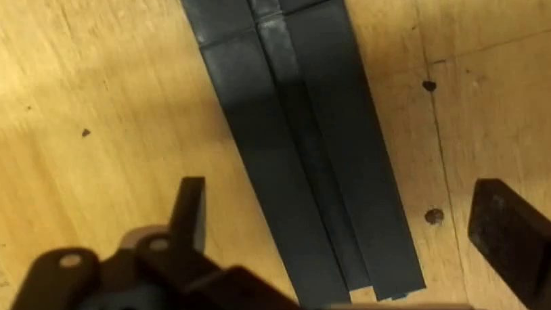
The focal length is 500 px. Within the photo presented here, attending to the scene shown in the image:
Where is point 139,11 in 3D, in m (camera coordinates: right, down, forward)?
(-0.060, -0.063, 0.212)

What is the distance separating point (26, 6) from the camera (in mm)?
208

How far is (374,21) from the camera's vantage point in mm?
220

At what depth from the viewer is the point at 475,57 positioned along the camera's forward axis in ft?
0.750

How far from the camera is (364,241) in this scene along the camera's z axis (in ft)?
0.847

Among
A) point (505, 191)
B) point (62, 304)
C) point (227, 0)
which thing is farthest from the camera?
point (227, 0)

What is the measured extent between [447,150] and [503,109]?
3.1cm

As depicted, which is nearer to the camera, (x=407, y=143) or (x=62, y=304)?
(x=62, y=304)

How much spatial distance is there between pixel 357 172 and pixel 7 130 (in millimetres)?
170

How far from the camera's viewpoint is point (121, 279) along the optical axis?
0.360 feet

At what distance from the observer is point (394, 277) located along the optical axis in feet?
0.881

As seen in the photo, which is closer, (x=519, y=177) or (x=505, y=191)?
(x=505, y=191)

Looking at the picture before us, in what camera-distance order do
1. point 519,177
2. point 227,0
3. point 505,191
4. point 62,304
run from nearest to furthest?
point 62,304
point 505,191
point 227,0
point 519,177

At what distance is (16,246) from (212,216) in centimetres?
10.5

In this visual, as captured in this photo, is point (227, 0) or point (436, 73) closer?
point (227, 0)

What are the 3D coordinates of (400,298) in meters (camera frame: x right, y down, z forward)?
(0.067, 0.077, 0.276)

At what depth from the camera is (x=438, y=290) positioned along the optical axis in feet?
0.917

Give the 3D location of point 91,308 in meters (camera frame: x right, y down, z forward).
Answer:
(-0.038, 0.032, 0.103)

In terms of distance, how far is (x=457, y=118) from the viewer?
0.240 m

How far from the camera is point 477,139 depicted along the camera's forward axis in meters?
0.245

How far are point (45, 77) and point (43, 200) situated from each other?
0.065 metres

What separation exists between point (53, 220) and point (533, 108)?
0.794 ft
